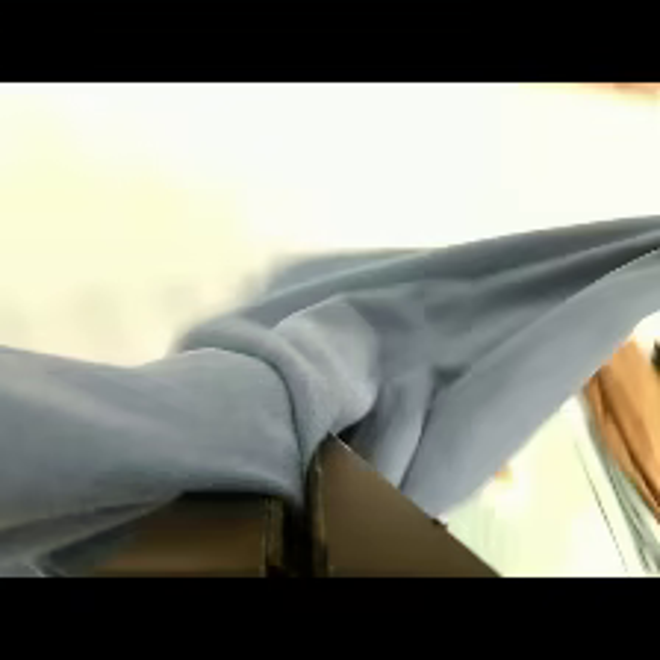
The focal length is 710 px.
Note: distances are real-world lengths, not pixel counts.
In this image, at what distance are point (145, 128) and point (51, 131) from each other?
91 mm

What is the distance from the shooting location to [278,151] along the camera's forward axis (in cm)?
72.6

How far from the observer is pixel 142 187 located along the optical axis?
0.610 metres

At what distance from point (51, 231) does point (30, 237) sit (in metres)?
0.018

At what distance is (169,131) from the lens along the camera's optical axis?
65.0cm

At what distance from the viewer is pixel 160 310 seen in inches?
22.95

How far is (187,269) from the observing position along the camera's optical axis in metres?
0.607

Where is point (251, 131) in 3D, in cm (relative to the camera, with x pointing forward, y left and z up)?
(71.4, 5.6, 21.2)

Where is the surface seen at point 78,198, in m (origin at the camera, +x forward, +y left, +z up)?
(0.565, 0.183, 0.114)

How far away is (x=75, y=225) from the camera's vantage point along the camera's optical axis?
0.555m

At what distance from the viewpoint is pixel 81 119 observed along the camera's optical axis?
592 millimetres

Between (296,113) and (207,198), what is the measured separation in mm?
179

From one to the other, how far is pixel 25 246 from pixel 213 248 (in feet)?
0.552

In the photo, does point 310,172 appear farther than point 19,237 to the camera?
Yes

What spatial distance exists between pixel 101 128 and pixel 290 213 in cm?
19.6

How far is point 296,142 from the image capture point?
2.448 feet

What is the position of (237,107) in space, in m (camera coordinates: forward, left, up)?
(0.713, 0.071, 0.236)

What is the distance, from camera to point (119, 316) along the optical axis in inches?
21.94

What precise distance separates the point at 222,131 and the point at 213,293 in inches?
6.97
